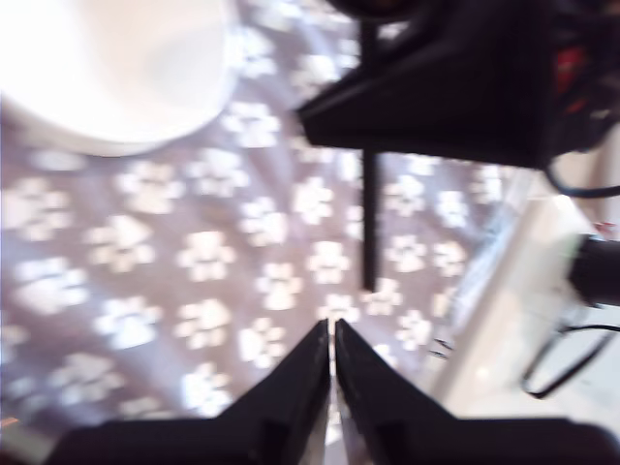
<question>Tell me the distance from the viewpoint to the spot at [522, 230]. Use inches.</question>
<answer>16.1 in.</answer>
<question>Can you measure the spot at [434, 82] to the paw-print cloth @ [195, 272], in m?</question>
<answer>0.187 m.</answer>
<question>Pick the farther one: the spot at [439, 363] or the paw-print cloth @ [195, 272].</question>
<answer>The spot at [439, 363].</answer>
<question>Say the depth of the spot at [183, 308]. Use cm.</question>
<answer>27.2 cm.</answer>
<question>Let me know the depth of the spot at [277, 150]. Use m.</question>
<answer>0.296 m.</answer>
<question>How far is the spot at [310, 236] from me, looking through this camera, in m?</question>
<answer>0.310 m.</answer>
